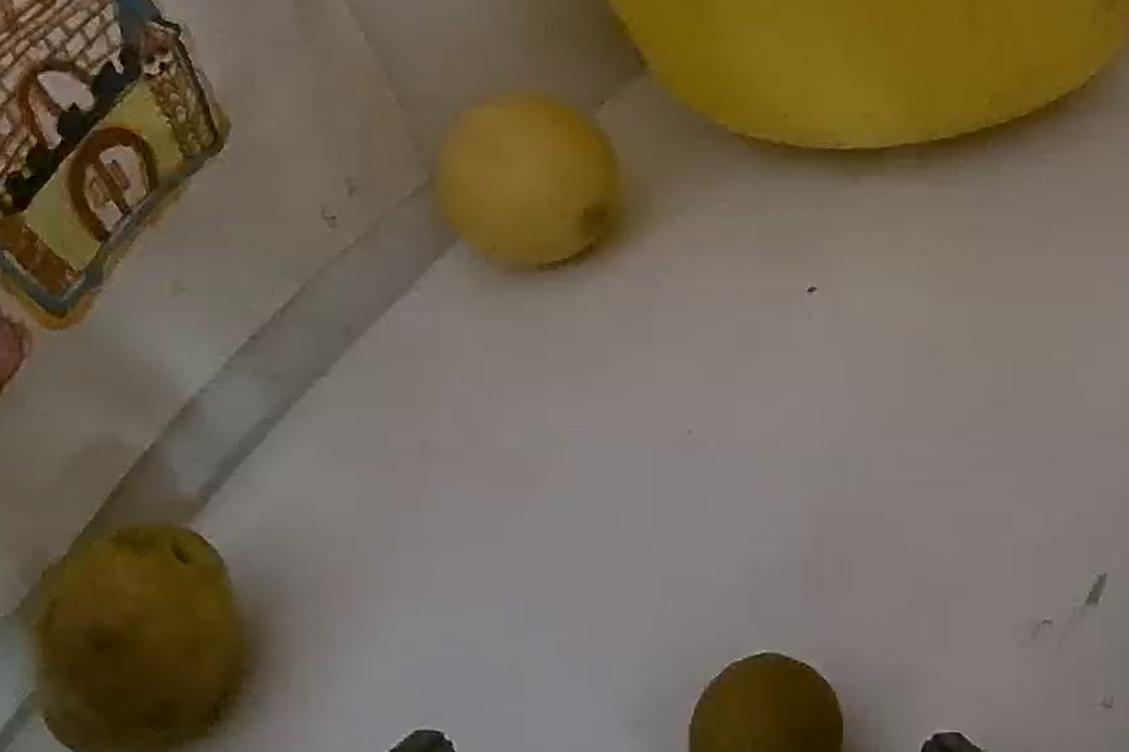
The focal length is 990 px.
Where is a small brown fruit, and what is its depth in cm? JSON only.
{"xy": [764, 738], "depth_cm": 16.3}
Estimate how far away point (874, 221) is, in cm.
26.9
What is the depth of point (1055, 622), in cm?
17.9
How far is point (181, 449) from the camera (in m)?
0.28
